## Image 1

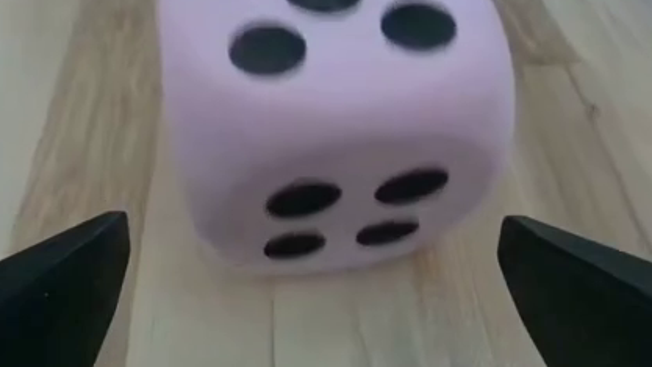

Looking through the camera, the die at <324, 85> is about 99 millimeters away.
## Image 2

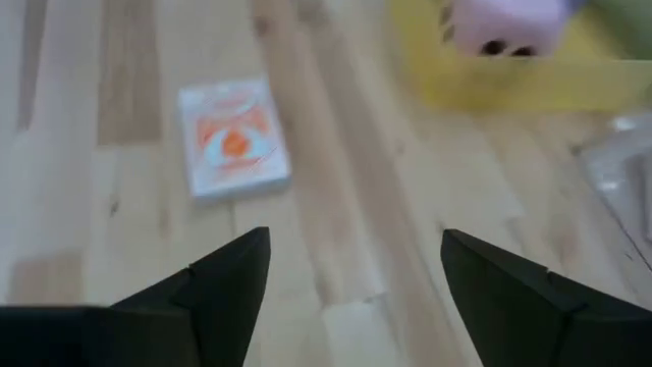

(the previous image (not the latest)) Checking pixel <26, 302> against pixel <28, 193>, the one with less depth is pixel <26, 302>.
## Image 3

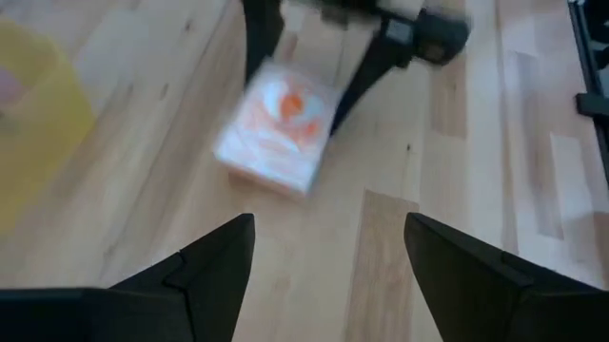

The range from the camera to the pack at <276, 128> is 216 millimeters.
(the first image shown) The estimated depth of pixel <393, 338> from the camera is 156 millimeters.
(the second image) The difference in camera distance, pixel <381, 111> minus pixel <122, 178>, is 57 millimeters.
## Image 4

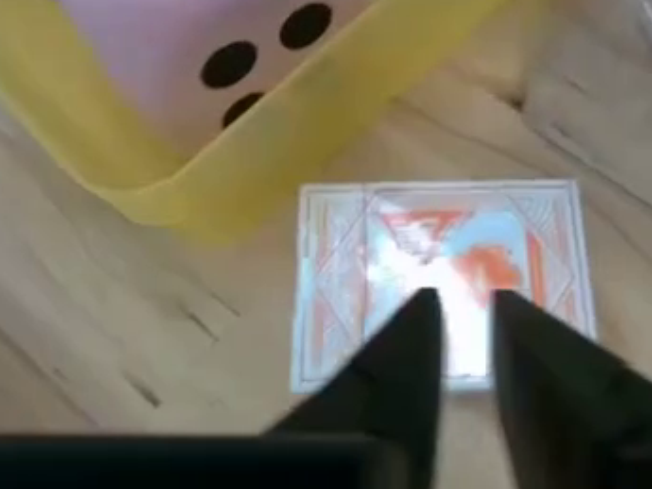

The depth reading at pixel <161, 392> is 207 millimeters.
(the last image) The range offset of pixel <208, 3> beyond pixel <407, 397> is 91 millimeters.
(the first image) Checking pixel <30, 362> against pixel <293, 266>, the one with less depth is pixel <30, 362>.
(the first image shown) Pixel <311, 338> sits 154 millimeters from the camera.
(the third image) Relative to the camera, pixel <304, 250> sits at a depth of 223 millimeters.
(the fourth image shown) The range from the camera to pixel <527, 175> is 213 millimeters.
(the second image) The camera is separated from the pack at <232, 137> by 253 millimeters.
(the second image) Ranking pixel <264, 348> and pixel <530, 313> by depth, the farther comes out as pixel <264, 348>.
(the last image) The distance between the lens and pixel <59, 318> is 220 millimeters.
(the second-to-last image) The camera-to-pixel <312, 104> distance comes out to 225 millimeters.
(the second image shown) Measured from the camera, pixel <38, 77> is 255 millimeters away.
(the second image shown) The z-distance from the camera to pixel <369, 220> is 241 millimeters.
